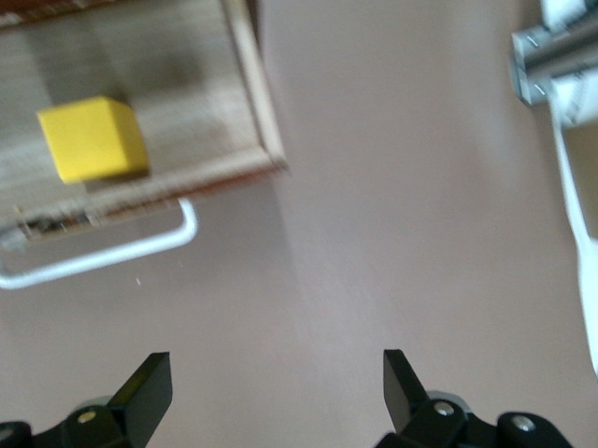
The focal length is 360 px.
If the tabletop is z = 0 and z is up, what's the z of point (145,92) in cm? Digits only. 12.0
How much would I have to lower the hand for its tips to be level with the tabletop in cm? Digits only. 28.5
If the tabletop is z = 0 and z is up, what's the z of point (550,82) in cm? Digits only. 2.0
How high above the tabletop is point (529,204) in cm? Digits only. 0.0
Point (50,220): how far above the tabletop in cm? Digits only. 16.9
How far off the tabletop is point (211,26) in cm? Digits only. 12.1
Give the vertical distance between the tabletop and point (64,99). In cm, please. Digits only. 12.0
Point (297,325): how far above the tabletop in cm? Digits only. 0.0
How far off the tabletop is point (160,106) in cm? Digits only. 12.0
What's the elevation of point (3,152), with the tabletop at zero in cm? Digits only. 12.0
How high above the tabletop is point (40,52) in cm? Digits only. 12.2
